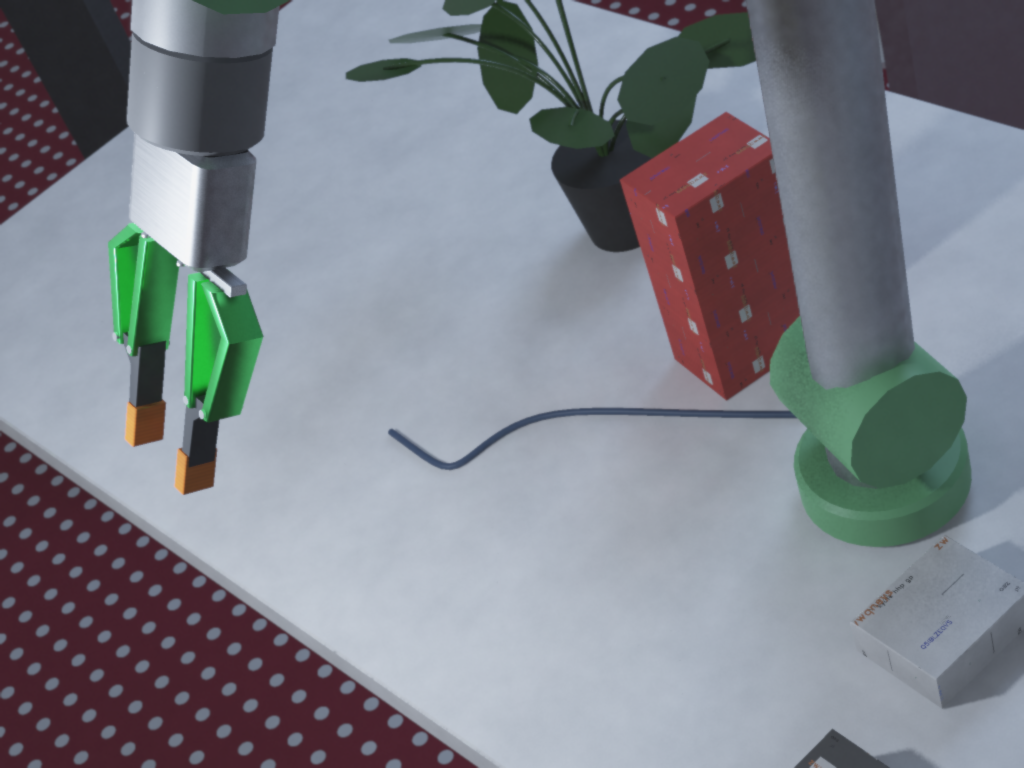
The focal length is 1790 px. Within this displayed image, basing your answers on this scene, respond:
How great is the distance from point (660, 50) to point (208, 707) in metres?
1.481

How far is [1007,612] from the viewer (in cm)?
108.6

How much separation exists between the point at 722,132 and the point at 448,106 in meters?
0.499

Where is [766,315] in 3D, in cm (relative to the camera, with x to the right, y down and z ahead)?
(18.4, -5.0, 129.7)

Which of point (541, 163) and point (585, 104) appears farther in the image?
point (541, 163)

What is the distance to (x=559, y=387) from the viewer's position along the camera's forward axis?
1.381 m

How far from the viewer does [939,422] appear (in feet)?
3.720

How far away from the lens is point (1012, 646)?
110.3cm

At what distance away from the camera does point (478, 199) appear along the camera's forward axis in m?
1.581

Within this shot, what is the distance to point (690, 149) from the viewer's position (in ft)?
4.097

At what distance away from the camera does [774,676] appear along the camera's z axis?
1137 mm

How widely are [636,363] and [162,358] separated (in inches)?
20.29

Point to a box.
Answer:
(716, 251)

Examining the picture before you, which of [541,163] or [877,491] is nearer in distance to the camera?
[877,491]

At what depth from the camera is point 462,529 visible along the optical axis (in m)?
1.303

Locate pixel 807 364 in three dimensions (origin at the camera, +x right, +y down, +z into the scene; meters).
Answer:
(0.189, -0.012, 1.145)

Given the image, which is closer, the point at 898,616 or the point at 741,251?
the point at 898,616

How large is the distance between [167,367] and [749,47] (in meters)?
0.557
